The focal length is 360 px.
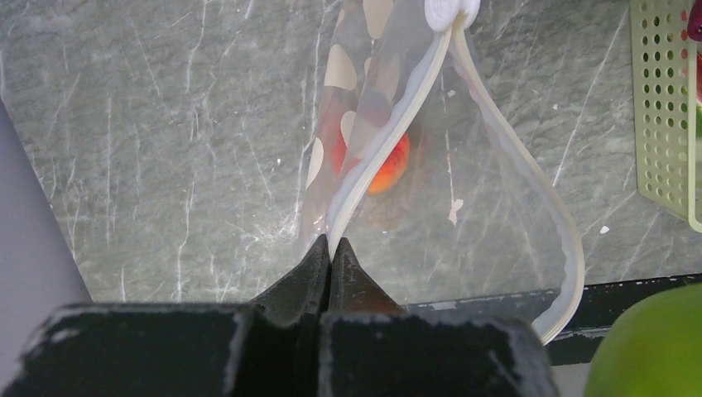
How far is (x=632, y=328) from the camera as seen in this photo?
77 millimetres

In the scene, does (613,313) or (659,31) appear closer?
(659,31)

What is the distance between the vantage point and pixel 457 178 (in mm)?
409

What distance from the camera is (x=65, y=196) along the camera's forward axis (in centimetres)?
45.0

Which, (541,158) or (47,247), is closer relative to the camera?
(541,158)

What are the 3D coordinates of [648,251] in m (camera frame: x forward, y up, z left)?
(0.422, -0.060, -0.356)

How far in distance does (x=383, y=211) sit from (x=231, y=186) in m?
0.186

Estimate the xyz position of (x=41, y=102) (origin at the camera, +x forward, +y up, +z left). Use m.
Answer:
(0.414, 0.115, 0.361)

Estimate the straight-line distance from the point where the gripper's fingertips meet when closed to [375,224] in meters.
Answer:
0.287

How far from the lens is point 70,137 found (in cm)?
42.5

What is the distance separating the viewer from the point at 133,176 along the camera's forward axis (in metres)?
0.435

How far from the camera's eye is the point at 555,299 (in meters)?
0.449

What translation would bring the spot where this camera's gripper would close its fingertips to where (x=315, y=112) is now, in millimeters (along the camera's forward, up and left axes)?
(248, 115, 32)

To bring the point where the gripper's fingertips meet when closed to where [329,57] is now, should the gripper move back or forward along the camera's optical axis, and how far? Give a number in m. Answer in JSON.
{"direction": "forward", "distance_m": 0.228}

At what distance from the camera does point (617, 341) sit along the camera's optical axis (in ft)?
0.257

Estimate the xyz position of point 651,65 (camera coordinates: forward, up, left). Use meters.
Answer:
(0.331, 0.126, -0.283)

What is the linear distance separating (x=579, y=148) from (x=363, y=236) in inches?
10.28

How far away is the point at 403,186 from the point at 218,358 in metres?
0.393

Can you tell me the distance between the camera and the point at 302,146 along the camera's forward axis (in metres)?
0.410

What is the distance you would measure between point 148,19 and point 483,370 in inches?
18.26

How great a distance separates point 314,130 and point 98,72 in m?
0.251

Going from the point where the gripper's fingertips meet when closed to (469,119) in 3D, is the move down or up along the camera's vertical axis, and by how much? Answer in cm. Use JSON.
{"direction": "up", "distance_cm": 10.6}

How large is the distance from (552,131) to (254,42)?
1.098ft

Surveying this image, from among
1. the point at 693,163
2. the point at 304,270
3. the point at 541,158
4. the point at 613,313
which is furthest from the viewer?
the point at 613,313

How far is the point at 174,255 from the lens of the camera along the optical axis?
0.467 metres

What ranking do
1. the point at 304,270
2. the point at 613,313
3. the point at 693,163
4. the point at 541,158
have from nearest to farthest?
the point at 304,270
the point at 693,163
the point at 541,158
the point at 613,313
